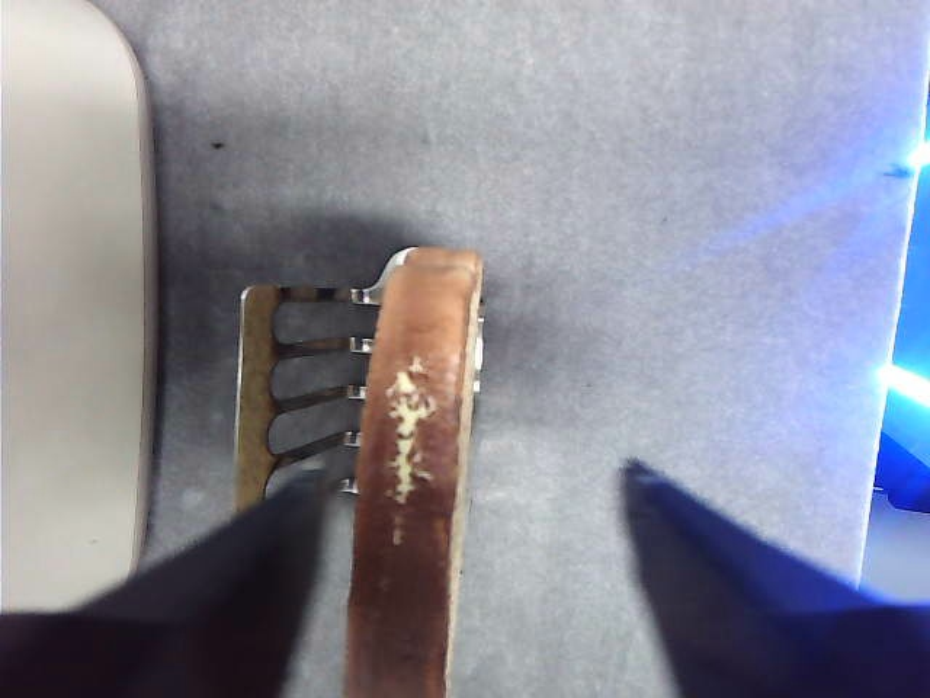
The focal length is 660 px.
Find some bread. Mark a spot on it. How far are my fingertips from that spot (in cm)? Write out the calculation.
Where the fingertips would meet: at (475, 483), depth ≈ 13.3 cm
Bread: at (411, 464), depth ≈ 11.1 cm
Forward = object depth - fingertip depth = 11.1 - 13.3 = -2.2 cm
Right of the fingertips ≈ -1.1 cm
Down from the fingertips ≈ -0.7 cm
Distance = √(forward² + right² + down²) = √((-2.2)² + (-1.1)² + (-0.7)²) = 2.6 cm
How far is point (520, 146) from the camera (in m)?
0.241
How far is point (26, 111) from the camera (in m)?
0.194
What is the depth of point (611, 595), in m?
0.254
